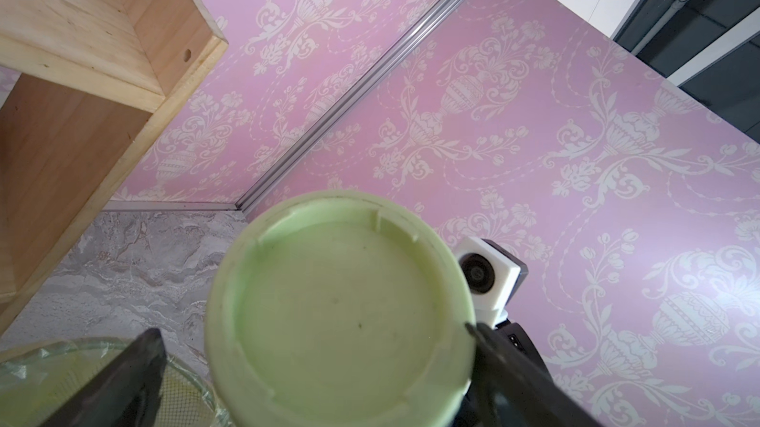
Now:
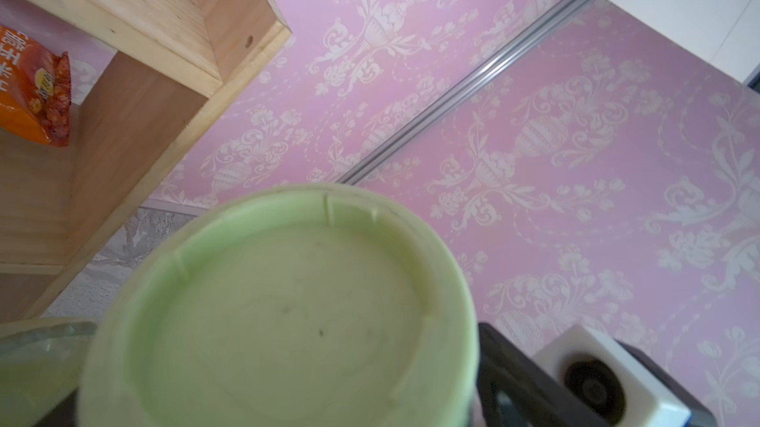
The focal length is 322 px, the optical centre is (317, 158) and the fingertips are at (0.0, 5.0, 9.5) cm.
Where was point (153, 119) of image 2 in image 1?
[92, 134]
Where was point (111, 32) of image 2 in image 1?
[44, 67]
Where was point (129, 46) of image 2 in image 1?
[65, 78]
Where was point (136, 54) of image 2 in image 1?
[73, 83]
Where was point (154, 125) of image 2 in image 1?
[95, 140]
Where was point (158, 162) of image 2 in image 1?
[108, 178]
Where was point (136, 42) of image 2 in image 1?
[71, 73]
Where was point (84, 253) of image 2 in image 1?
[38, 275]
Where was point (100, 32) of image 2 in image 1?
[31, 68]
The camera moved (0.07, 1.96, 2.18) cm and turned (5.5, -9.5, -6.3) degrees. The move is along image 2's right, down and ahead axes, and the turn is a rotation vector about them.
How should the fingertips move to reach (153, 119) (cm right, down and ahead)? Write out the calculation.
Match in image 1: (92, 134)
Lens distortion: small
With the camera's turn undone = (92, 134) rotated by (-5.5, 9.5, 6.3) degrees = (167, 146)
Parallax in y = 146 - 119 = 27 px
Pixels from centre = 146 - 158 = -12 px
Depth = (focal length * move down - pixels from centre * move ahead) / parallax = (322 * 1.96 - (-12) * 2.18) / 27 = (631.12 - (-26.16)) / 27 = 657.28 / 27 = 24.3 cm
Right of the camera ~ -12.4 cm
Down from the camera ~ -2.7 cm
From the fingertips = (right, down, depth) - fingertips = (-12.4, -2.7, 24.3) - (0.0, 5.0, 9.5) = (-12.4, -7.7, 14.8) cm
Would closing now pinch that exact spot? no
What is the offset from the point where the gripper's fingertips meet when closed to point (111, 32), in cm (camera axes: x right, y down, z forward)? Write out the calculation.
Match in image 1: (44, 67)
Lens distortion: small
With the camera's turn undone = (44, 67) rotated by (-5.5, 9.5, 6.3) degrees = (138, 85)
Parallax in y = 85 - 32 = 53 px
Pixels from centre = 85 - 158 = -73 px
Depth = (focal length * move down - pixels from centre * move ahead) / parallax = (322 * 1.96 - (-73) * 2.18) / 53 = (631.12 - (-159.14)) / 53 = 790.26 / 53 = 14.9 cm
Right of the camera ~ -9.6 cm
Down from the camera ~ -5.5 cm
From the fingertips = (right, down, depth) - fingertips = (-9.6, -5.5, 14.9) - (0.0, 5.0, 9.5) = (-9.6, -10.5, 5.4) cm
Would closing now pinch that exact spot? no
